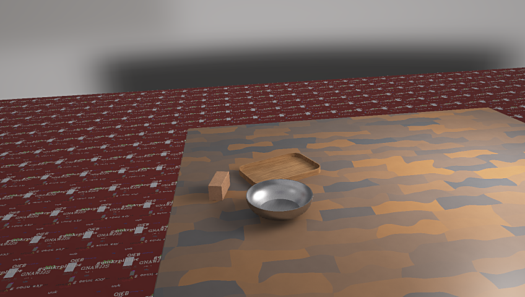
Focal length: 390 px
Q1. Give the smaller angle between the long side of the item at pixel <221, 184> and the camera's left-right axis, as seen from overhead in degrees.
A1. 82

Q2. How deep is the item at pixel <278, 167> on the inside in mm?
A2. 11

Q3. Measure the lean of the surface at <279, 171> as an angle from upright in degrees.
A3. 90

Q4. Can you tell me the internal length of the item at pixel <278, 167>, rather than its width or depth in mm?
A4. 156

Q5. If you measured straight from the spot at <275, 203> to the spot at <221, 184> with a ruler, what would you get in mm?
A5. 108

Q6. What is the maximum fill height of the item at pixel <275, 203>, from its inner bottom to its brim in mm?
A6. 31

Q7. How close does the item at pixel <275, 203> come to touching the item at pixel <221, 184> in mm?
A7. 57

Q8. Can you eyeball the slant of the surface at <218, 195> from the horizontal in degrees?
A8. 90

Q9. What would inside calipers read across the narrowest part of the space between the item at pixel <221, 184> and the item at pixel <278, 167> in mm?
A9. 38

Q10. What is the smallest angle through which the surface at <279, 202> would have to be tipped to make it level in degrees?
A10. 0

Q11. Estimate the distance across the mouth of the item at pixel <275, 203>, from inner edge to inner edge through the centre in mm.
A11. 114

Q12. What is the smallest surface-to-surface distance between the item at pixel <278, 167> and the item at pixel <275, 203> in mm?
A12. 31

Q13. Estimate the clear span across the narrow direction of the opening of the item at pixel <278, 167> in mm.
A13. 104

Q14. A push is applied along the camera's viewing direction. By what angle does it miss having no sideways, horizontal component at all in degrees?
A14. 68

